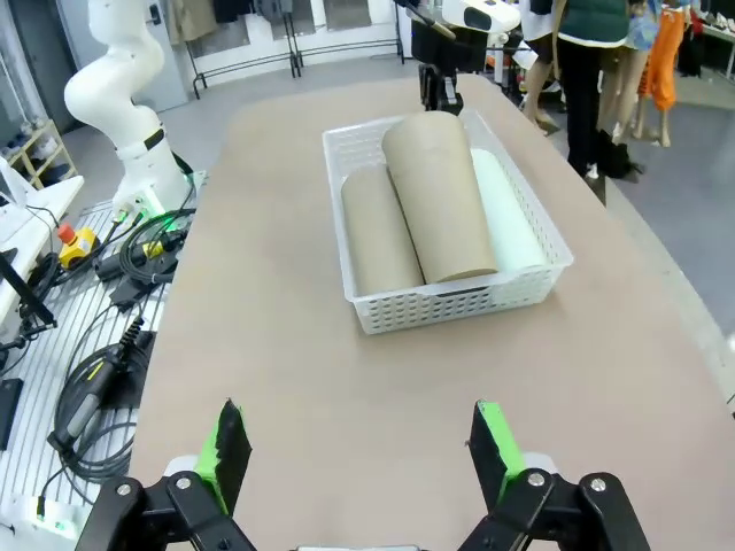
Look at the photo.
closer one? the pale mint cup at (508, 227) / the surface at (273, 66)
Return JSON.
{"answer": "pale mint cup at (508, 227)"}
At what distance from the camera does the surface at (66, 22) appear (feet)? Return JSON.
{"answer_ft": 7.6}
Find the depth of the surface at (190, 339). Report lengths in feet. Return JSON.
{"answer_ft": 1.4}
